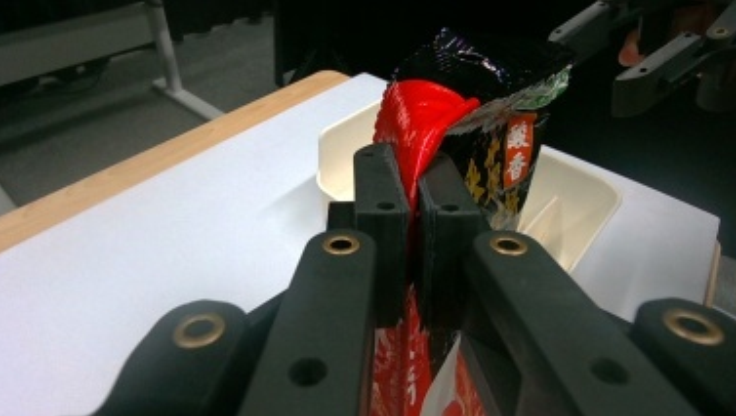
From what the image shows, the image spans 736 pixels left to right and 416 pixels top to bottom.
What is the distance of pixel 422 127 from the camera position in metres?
0.106

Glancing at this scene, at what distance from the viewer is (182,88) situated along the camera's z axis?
1844 millimetres

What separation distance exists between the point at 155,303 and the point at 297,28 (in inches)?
53.78

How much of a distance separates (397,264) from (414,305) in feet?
0.048

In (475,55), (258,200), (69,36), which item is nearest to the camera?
(475,55)

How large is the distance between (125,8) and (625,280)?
185.0 centimetres

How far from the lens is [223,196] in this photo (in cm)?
44.4

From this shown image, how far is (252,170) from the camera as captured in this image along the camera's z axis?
1.571 feet

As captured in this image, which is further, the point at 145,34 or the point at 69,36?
the point at 145,34

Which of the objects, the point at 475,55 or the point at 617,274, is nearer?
the point at 475,55

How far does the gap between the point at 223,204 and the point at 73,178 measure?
132.6 centimetres

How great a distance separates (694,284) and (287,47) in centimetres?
144.3

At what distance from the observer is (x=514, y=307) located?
0.061m

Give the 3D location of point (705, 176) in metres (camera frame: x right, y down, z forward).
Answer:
(0.674, -0.062, 0.832)

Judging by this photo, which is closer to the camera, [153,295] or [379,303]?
[379,303]

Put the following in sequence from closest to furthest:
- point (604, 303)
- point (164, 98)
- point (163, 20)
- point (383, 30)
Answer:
1. point (604, 303)
2. point (383, 30)
3. point (163, 20)
4. point (164, 98)

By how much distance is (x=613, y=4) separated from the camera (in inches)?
8.77

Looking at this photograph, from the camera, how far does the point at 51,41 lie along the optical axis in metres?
1.441

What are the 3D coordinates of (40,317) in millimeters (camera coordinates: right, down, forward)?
(-253, 84, 328)

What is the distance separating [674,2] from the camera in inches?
9.10

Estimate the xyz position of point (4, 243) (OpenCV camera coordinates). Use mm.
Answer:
(-338, 33, 394)

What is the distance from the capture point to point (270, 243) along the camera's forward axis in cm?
40.0
